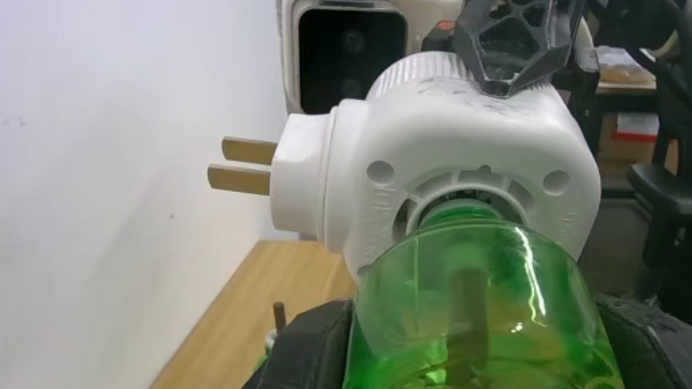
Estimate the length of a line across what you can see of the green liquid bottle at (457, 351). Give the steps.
Actual size ≈ 3.8 cm
Edges: (350, 351), (611, 351)
Size in the image = 611 − 350 = 261 px
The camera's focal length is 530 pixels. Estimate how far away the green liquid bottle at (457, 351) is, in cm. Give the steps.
Distance = focal length × actual size / size in the image = 530 × 3.8 / 261 = 7.7 cm
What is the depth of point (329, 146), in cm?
11.0
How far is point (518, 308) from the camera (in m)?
0.074
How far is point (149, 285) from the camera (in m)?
0.359
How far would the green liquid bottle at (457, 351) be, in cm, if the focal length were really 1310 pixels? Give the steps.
Distance = focal length × actual size / size in the image = 1310 × 3.8 / 261 = 19.1 cm
